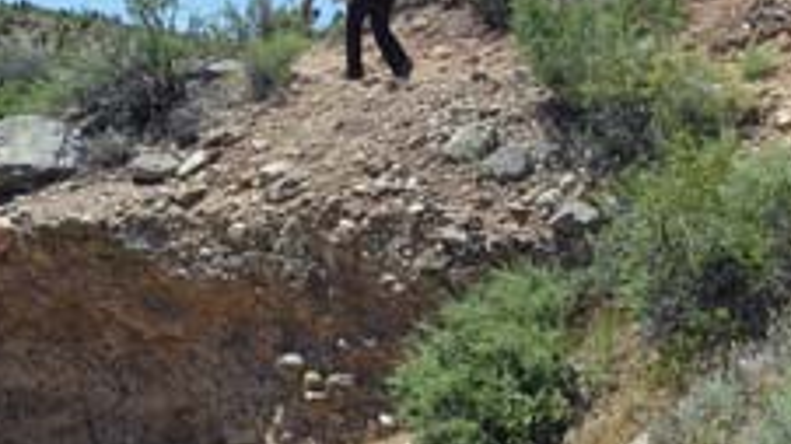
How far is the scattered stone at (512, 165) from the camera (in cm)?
738.1
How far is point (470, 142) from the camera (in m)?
7.62
